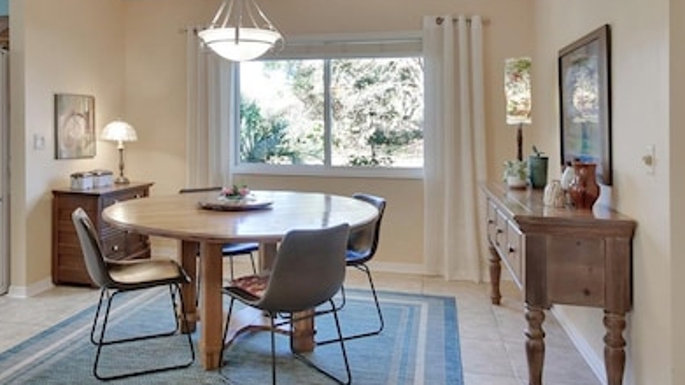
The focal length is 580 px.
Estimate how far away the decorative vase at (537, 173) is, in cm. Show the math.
Endpoints: (537, 152), (537, 189)
Physical span ≈ 22.4 cm
Apparent span = 189 - 152 = 37 px
Distance from the camera = focal length * physical span / apparent span = 580 * 22.4 / 37 = 351.1 cm
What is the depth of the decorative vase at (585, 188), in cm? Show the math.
Endpoints: (586, 162), (582, 210)
Physical span ≈ 22.6 cm
Apparent span = sqrt((586 - 582)^2 + (210 - 162)^2) = 48 px
Distance from the camera = focal length * physical span / apparent span = 580 * 22.6 / 48 = 273.1 cm
